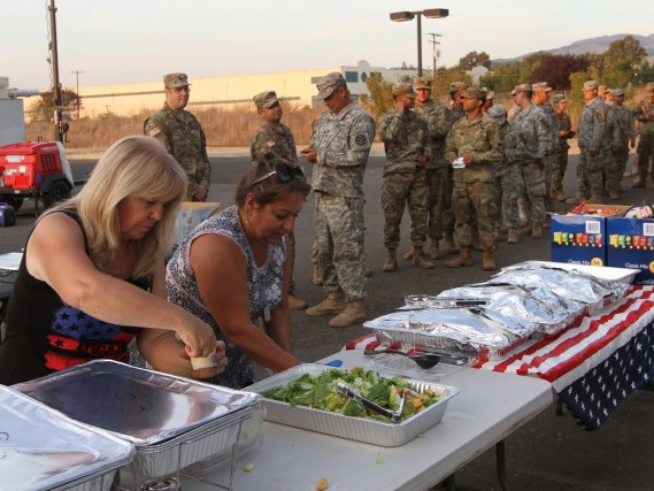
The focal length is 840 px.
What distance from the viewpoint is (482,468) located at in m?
3.81

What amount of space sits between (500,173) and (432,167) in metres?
1.09

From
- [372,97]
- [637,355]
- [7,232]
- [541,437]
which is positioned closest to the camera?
[637,355]

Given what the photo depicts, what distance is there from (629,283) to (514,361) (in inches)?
55.3

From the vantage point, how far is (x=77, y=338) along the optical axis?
234cm

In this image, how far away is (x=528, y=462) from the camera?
3865 millimetres

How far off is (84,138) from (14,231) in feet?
104

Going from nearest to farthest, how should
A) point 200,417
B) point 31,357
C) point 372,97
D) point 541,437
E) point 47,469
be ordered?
point 47,469 < point 200,417 < point 31,357 < point 541,437 < point 372,97

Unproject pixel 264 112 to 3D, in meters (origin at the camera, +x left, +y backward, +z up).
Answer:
(0.58, -7.81, 1.24)

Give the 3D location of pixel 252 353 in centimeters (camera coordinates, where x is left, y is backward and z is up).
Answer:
(24, -266, -34)

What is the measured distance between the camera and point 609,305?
3.63 metres

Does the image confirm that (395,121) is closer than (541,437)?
No

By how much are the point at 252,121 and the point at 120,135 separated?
22.2ft

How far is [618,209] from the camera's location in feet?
14.9

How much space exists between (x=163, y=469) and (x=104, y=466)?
0.56 feet

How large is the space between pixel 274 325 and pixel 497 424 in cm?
112

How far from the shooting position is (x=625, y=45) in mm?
65823

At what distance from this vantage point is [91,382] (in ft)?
6.42

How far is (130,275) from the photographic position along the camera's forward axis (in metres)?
2.41

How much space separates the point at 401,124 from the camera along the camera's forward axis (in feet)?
27.8

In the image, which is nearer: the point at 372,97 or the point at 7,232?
the point at 7,232

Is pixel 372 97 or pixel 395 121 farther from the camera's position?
pixel 372 97

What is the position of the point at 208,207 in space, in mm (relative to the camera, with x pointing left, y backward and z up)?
(870, -6184, 279)
